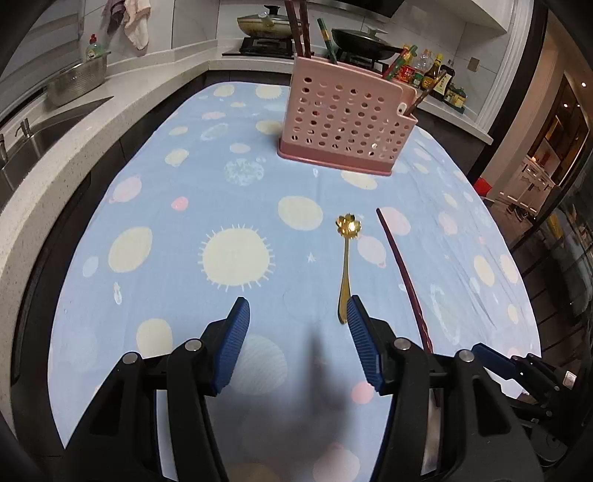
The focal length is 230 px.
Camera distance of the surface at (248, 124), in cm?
About 35.3 cm

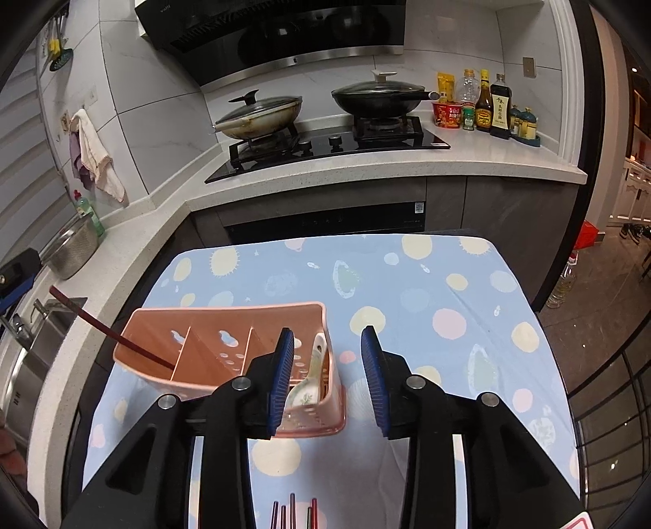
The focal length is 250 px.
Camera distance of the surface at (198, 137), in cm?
About 88.6 cm

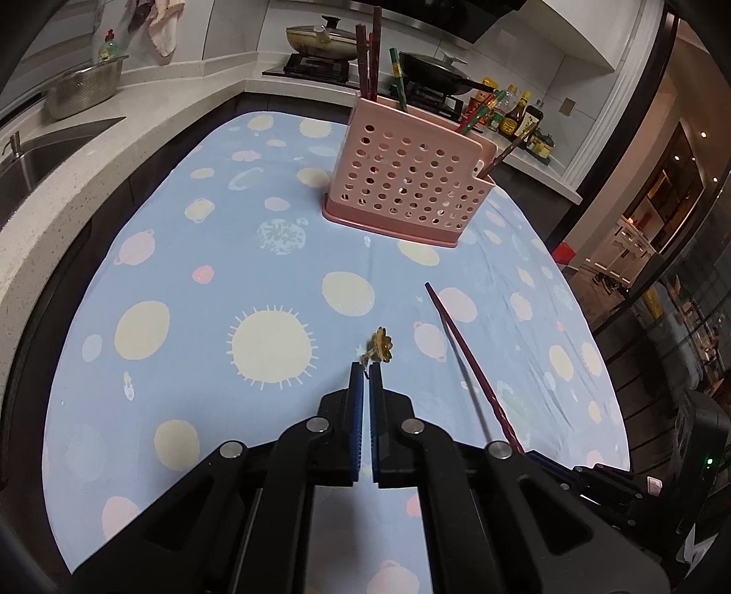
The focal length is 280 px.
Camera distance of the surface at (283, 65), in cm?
About 81.5 cm

